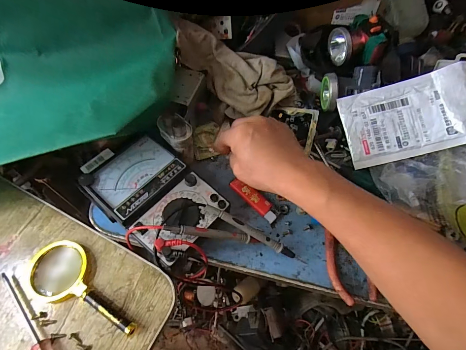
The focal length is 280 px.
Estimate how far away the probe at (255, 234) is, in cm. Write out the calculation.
Edge pixels: (205, 204), (295, 257)
Actual span ≈ 13.1 cm
Apparent span = √((295 - 205)² + (257 - 204)²) = 104 px
Distance = focal length · actual span / apparent span = 280 · 13.1 / 104 = 35.3 cm
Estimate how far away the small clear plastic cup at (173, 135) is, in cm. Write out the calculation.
Edge pixels: (157, 119), (194, 158)
Actual span ≈ 7.7 cm
Apparent span = √((194 - 157)² + (158 - 119)²) = 54 px
Distance = focal length · actual span / apparent span = 280 · 7.7 / 54 = 39.9 cm
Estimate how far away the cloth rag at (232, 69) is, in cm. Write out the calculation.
Edge pixels: (176, 45), (297, 100)
Actual span ≈ 20.8 cm
Apparent span = √((297 - 176)² + (100 - 45)²) = 133 px
Distance = focal length · actual span / apparent span = 280 · 20.8 / 133 = 43.8 cm
